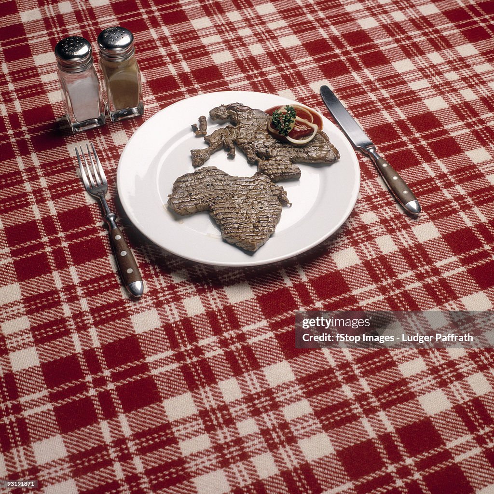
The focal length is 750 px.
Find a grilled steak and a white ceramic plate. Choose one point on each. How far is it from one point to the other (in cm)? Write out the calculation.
Grilled steak: pixel (262, 144), depth: about 77.5 cm
White ceramic plate: pixel (199, 229), depth: about 72.5 cm
Difference in the image plane: about 10.8 cm
Depth difference = 77.5 - 72.5 = 5.0 cm
Distance = sqrt(difference in the image plane^2 + depth difference^2) = sqrt(10.8^2 + 5.0^2) = 11.9 cm
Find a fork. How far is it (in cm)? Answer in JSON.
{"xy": [116, 234], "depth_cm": 73.2}
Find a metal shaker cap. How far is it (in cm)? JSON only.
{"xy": [74, 54], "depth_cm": 75.2}
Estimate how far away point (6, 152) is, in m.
0.808
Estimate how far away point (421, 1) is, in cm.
99.3
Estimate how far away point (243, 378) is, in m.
0.672
